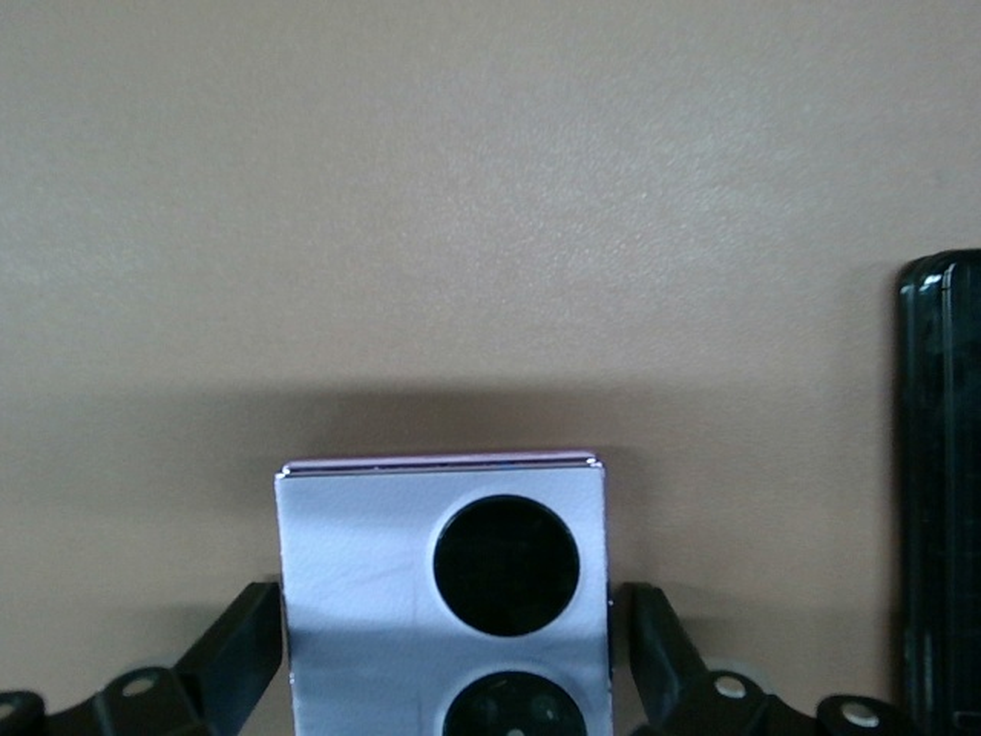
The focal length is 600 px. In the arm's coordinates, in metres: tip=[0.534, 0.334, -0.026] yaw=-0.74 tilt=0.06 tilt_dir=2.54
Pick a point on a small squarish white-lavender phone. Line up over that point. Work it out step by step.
Small squarish white-lavender phone: pixel (445, 591)
Going straight down, the gripper lands at: (458, 599)
Error right in the image ≈ 0.002 m
Error up in the image ≈ 0.018 m
Image right, in the arm's axes = (cos(yaw), sin(yaw)) = (cos(-0.74), sin(-0.74)) = (0.738, -0.674)
Image up, in the arm's axes = (-sin(yaw), cos(yaw)) = (0.674, 0.738)
Move = error right × image right + error up × image up = 0.002 × (0.738, -0.674) + 0.018 × (0.674, 0.738) = (0.014, 0.012) m
New position = tip + move = (0.534, 0.334) + (0.014, 0.012) = (0.548, 0.346) m
Length of the move = √(0.014² + 0.012²) = 0.018 m
Lined up to begin with (within 0.02 m)? 0.018 < 0.02, so yes
